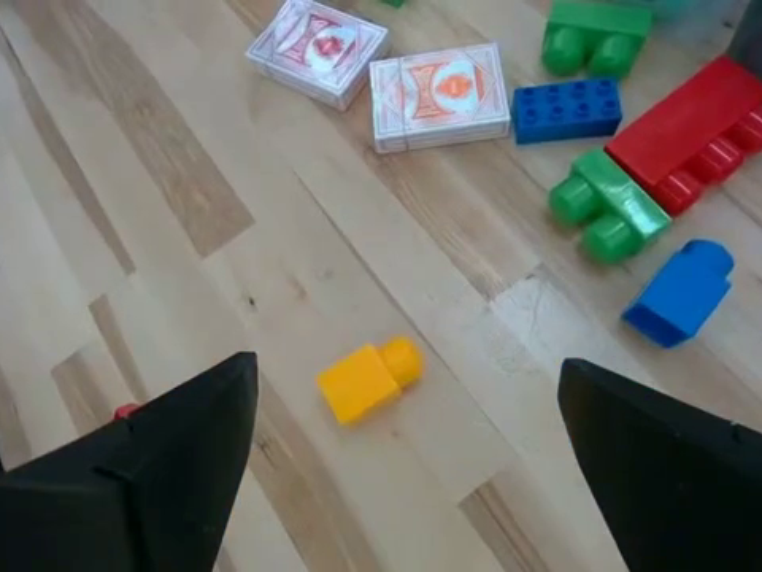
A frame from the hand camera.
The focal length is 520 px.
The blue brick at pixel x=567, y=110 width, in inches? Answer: 1.4 inches
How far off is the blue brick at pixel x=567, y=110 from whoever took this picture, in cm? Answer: 33.3 centimetres
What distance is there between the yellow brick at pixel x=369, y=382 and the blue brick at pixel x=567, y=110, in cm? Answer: 21.6 centimetres
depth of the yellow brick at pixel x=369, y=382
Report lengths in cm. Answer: 28.7 centimetres
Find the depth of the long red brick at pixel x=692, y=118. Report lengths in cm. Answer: 30.3 centimetres
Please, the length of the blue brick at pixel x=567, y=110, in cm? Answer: 6.7 centimetres
